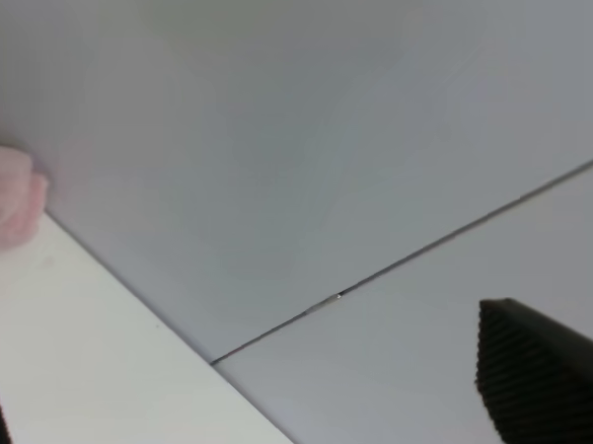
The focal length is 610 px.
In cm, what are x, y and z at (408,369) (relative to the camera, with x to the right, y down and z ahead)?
(9.1, 12.1, 50.4)

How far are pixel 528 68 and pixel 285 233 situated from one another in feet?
0.690

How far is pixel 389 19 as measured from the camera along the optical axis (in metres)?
0.345

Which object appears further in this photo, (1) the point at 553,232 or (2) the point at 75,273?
(2) the point at 75,273

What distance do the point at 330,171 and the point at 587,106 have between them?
0.526 feet

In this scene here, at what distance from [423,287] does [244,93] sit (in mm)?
188

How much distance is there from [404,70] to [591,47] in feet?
0.319

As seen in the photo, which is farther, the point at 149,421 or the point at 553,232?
the point at 149,421

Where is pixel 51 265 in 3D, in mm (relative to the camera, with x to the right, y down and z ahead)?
(-215, 38, 537)

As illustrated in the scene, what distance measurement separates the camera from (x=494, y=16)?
32.6cm

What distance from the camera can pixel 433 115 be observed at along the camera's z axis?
370 mm

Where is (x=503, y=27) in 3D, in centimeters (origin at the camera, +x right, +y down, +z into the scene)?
(11.0, -10.3, 32.8)

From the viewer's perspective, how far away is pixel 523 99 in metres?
0.346

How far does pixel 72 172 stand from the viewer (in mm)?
516

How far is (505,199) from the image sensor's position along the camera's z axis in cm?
38.6

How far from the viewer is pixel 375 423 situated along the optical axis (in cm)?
56.1

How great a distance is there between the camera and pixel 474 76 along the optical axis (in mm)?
348

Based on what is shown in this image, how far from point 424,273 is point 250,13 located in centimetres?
21.3

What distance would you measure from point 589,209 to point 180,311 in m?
0.364

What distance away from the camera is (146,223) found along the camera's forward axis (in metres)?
0.521
